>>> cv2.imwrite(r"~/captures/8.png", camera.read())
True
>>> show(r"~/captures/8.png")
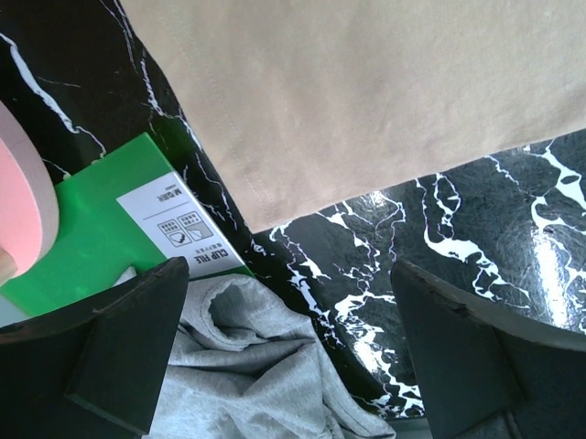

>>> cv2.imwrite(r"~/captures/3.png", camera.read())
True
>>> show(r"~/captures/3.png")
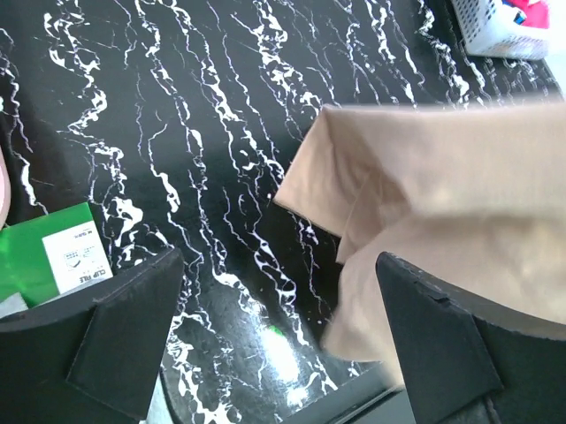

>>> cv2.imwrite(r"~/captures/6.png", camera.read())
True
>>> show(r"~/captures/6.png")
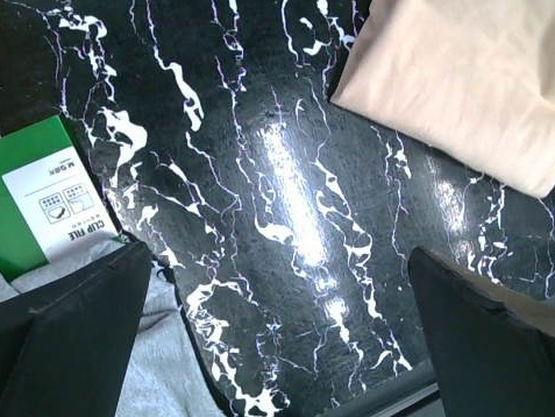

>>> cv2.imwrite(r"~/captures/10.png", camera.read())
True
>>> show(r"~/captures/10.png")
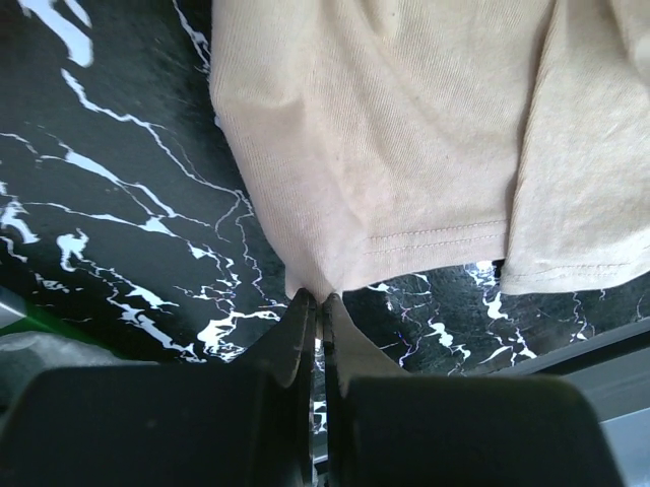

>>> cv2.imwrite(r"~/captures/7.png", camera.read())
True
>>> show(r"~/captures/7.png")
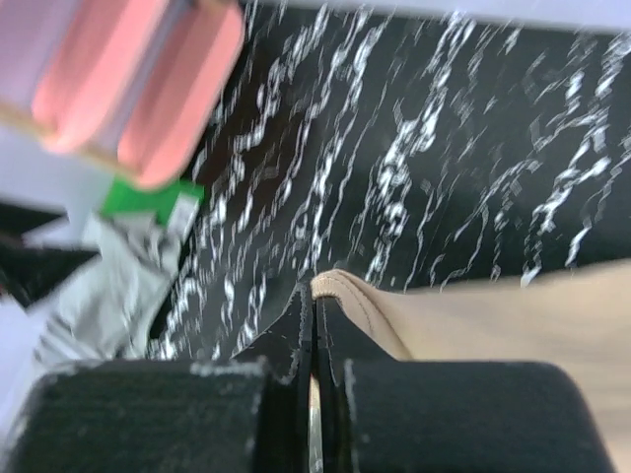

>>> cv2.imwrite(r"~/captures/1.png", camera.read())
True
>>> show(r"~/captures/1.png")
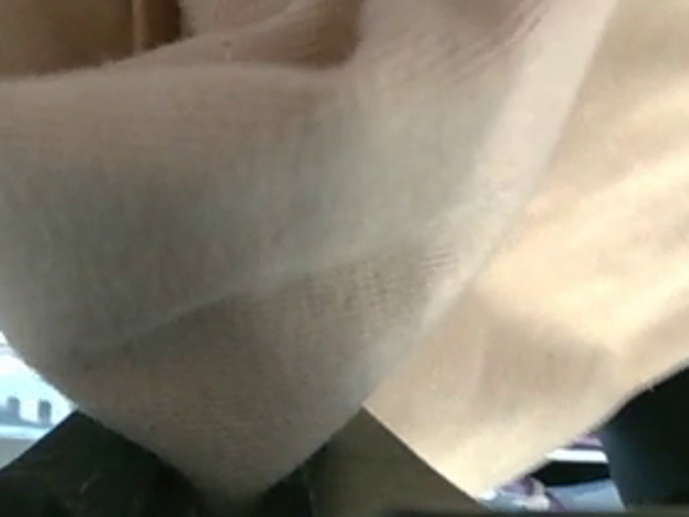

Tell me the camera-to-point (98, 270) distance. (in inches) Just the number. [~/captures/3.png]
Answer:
14.4
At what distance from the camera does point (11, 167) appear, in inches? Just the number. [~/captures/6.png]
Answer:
12.4
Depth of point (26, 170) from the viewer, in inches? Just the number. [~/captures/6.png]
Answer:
12.4
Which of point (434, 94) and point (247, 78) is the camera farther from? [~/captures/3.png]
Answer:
point (434, 94)
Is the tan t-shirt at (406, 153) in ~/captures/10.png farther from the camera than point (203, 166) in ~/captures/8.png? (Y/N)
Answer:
N.
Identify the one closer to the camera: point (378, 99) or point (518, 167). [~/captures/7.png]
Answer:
point (518, 167)
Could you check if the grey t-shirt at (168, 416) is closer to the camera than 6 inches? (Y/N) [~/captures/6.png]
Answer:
N.
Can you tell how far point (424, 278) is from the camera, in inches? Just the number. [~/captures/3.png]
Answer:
4.4
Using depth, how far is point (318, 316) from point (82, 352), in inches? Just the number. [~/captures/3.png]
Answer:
15.3
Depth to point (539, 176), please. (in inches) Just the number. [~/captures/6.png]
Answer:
15.8
